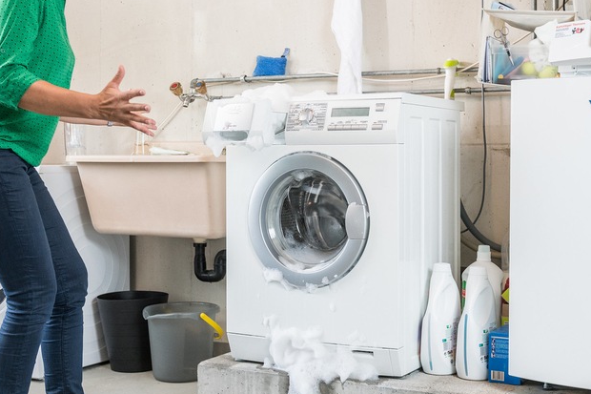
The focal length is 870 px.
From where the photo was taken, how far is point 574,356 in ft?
7.57

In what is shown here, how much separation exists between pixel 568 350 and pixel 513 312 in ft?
0.57

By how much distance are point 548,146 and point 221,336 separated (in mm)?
1736

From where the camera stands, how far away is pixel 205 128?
2.74m

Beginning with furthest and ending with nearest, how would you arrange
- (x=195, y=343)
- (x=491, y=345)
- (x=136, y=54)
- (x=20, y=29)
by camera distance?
1. (x=136, y=54)
2. (x=195, y=343)
3. (x=491, y=345)
4. (x=20, y=29)

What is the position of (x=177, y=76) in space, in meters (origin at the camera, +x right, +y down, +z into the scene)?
(-0.53, -0.55, 3.95)

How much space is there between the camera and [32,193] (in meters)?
2.17

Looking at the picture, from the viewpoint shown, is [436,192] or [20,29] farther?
[436,192]

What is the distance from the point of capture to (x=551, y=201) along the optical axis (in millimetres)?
2322

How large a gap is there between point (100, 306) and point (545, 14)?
6.66 feet

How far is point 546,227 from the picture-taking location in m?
2.33

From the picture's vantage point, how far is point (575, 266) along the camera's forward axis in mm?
2294

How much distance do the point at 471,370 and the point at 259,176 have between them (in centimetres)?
85

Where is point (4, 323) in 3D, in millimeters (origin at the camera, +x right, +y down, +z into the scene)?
(-715, 311, 2158)

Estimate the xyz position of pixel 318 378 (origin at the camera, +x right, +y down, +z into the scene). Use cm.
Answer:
(7, 52, 256)

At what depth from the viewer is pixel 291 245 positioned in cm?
275

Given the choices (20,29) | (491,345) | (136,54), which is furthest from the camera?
(136,54)

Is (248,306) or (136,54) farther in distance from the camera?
(136,54)

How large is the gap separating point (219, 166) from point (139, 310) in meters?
0.73

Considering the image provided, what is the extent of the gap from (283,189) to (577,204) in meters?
0.88

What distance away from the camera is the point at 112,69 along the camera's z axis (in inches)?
162

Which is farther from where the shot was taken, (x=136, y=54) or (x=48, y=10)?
(x=136, y=54)

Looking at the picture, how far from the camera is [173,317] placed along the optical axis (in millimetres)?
3326
